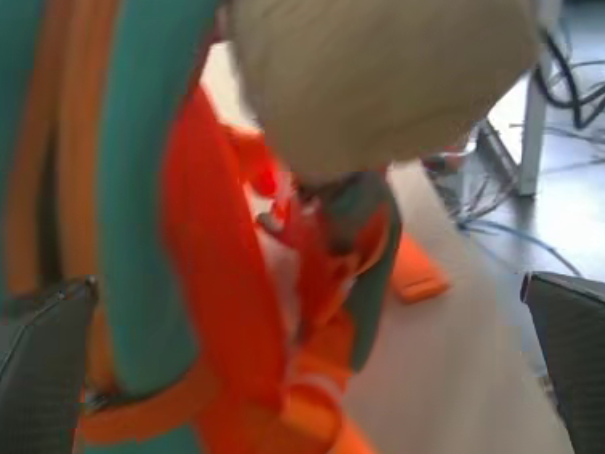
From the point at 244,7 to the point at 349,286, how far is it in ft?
0.466

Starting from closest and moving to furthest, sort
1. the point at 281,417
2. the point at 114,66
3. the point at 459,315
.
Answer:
the point at 114,66
the point at 281,417
the point at 459,315

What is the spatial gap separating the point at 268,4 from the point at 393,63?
31 mm

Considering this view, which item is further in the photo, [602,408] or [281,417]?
[281,417]

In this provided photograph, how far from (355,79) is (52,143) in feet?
0.240

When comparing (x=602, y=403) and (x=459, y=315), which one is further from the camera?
(x=459, y=315)

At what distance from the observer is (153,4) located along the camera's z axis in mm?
138

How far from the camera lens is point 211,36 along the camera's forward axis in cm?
14.6

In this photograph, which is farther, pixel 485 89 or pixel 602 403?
pixel 485 89

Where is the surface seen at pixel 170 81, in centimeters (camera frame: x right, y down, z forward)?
(-3.0, -3.3, 14.3)

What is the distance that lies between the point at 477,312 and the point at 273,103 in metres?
0.235

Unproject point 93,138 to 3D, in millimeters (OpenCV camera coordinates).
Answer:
(-49, -21, 144)

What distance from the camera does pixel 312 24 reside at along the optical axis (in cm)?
14.3

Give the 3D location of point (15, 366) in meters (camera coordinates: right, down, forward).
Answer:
(-0.031, 0.015, 0.066)

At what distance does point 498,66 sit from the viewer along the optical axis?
0.510 feet

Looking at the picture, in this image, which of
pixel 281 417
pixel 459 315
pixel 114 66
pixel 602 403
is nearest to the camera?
pixel 602 403

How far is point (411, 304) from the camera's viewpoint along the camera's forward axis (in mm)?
359

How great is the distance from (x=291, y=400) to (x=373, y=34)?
0.426 ft

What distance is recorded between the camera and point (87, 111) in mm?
144

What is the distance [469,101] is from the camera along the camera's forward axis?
15.9cm

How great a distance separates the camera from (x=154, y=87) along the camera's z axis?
14.2 cm

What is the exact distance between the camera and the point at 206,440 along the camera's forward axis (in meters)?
0.199

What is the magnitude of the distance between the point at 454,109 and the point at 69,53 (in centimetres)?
9.2
